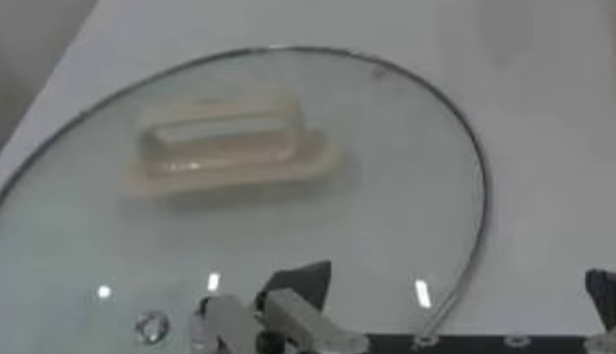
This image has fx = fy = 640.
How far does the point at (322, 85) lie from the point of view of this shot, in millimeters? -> Maybe 437 millimeters.
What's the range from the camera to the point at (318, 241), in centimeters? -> About 34.3 centimeters.
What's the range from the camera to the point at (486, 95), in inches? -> It's roughly 16.2 inches from the lens.
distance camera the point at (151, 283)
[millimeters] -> Roughly 340 millimeters from the viewpoint.
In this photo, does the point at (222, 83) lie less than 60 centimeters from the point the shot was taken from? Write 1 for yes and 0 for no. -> 1
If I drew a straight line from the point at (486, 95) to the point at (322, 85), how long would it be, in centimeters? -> That's roughly 11.2 centimeters.
